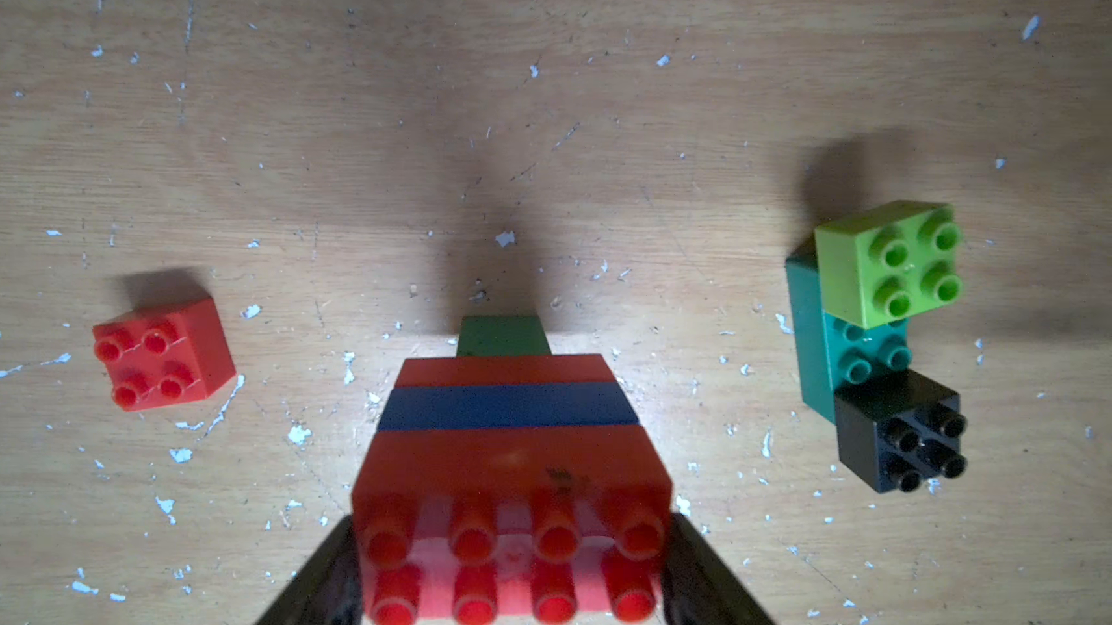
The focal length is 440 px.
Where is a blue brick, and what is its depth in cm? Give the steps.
Pixel: (572, 402)
Endpoints: (384, 409), (629, 403)
Apparent size = sqrt((629 - 384)**2 + (409 - 403)**2) = 245 px
True size ~ 5.9 cm
Distance from the camera = focal length * true size / apparent size = 440 * 5.9 / 245 = 10.6 cm
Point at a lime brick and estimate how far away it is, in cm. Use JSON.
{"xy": [884, 251], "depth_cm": 13.6}
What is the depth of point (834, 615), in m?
0.228
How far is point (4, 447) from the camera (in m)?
0.180
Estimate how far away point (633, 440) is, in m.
0.095
